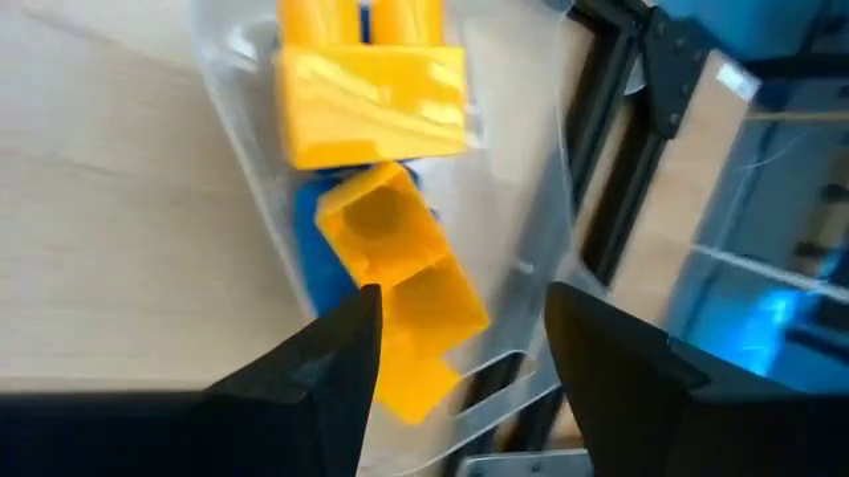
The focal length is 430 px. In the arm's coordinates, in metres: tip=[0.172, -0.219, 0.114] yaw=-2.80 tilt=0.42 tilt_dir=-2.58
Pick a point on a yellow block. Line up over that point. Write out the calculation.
Yellow block: pixel (376, 223)
Spot straight below the gripper: (414, 270)
Error right in the picture: about -0.010 m
Error up in the picture: about 0.015 m
Picture right, in the arm's axes = (cos(yaw), sin(yaw)) = (cos(-2.80), sin(-2.80)) = (-0.942, -0.335)
Picture up, in the arm's axes = (-sin(yaw), cos(yaw)) = (0.335, -0.942)
Move = error right * picture right + error up * picture up = -0.010 * (-0.942, -0.335) + 0.015 * (0.335, -0.942) = (0.014, -0.011) m
Goal = tip + move = (0.172, -0.219) + (0.014, -0.011) = (0.186, -0.230) m
Distance to move = sqrt(0.014^2 + (-0.011)^2) = 0.018 m
Already lined up (within 0.02 m)? 0.018 < 0.02, so yes
